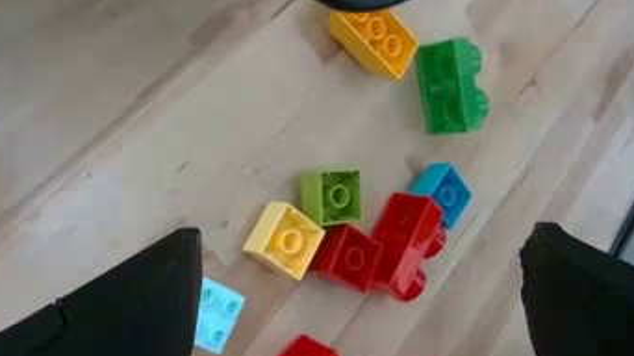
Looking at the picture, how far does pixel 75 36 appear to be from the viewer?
0.286 m

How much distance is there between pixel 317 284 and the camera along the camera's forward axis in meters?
0.370

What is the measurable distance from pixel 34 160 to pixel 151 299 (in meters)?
0.224

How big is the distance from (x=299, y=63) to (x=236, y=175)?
0.079 metres

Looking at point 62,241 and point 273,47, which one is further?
point 273,47

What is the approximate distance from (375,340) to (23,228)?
0.744 ft

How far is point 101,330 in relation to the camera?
0.227 ft

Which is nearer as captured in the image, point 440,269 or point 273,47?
point 273,47

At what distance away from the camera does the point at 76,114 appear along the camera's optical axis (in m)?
0.287

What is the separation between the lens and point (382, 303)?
1.312ft

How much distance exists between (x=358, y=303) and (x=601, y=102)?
323mm

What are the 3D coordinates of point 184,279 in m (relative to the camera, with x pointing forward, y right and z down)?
(0.094, -0.021, 0.016)

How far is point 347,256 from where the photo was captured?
1.171 feet

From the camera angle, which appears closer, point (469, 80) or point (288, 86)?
point (288, 86)

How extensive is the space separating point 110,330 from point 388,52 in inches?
12.73

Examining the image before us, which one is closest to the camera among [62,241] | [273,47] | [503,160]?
[62,241]

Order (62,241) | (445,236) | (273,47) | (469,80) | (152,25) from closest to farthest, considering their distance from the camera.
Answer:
1. (62,241)
2. (152,25)
3. (273,47)
4. (469,80)
5. (445,236)

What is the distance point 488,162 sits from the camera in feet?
1.512

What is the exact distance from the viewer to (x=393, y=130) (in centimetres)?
40.5

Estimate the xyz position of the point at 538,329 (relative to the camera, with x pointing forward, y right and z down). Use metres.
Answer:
(0.099, 0.036, 0.024)

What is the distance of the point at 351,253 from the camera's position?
364mm

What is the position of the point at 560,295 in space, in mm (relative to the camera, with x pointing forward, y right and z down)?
(91, 36, 17)

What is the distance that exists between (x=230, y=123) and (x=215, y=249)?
0.229ft
